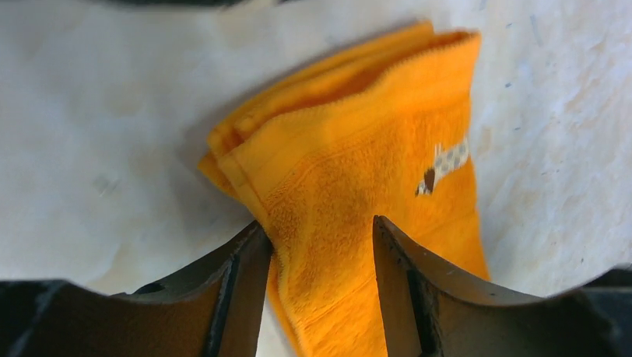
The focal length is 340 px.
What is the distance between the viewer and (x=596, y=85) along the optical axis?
0.856 feet

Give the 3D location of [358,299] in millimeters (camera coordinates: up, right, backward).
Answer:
(-61, 21, -168)

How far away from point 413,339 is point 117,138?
113mm

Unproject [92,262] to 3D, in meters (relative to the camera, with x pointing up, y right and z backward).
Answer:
(-0.031, -0.082, -0.122)

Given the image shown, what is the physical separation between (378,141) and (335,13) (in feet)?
0.189

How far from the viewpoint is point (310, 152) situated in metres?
0.135

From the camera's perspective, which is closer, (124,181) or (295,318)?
(124,181)

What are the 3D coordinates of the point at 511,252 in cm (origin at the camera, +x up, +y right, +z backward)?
(-5.9, 15.7, -26.5)

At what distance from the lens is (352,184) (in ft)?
0.487

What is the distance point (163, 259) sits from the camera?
134 mm

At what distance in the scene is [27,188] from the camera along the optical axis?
10.8 cm

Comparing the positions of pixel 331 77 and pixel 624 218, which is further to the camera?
pixel 624 218

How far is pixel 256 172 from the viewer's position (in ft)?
0.415

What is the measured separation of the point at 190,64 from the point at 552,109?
247 mm

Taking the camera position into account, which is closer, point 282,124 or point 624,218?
point 282,124

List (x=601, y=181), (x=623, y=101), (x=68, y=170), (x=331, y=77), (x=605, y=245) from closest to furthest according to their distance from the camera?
(x=68, y=170) < (x=331, y=77) < (x=623, y=101) < (x=601, y=181) < (x=605, y=245)

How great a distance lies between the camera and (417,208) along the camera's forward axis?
7.05 inches

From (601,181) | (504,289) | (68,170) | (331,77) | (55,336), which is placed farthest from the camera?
(601,181)

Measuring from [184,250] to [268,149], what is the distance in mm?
55

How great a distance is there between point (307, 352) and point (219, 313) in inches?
4.15

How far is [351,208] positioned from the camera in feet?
0.498

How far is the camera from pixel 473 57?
17.2 cm

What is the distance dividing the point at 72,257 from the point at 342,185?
0.342ft
